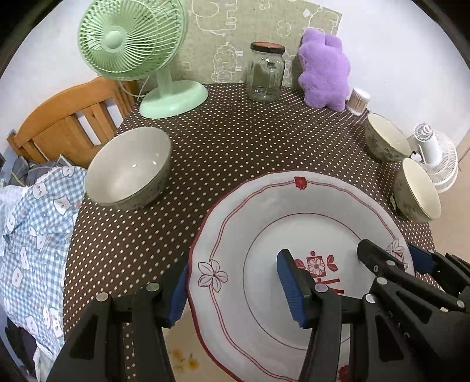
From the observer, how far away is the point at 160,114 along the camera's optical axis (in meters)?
0.330

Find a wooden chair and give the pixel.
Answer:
[68, 117]

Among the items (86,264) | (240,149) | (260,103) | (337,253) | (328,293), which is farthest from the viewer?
(260,103)

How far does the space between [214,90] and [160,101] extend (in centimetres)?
14.3

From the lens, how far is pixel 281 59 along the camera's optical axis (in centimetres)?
27.1

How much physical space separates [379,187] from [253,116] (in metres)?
0.289

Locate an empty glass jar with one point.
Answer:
[266,74]

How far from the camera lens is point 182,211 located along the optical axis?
0.231 m

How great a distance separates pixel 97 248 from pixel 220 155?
0.778ft

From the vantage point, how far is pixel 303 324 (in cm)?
5.9

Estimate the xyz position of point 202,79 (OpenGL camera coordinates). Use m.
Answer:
(-0.097, 0.351, -0.409)

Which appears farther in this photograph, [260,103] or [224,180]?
[260,103]

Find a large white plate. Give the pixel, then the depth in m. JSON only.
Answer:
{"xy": [264, 205], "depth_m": 0.137}

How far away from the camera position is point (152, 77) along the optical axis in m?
0.364

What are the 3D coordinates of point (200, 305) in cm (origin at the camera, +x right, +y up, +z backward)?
(-1.9, -5.3, -8.3)

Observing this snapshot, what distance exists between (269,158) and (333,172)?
11.2 centimetres

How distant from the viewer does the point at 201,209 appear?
233 millimetres

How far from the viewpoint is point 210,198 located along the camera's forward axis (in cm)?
24.1

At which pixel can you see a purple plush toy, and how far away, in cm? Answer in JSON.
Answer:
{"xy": [323, 70], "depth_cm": 29.1}

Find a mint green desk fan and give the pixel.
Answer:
[132,41]

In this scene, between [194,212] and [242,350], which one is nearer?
[242,350]

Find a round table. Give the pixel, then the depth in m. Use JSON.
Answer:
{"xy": [235, 141], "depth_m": 0.295}

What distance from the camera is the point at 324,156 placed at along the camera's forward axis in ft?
0.942
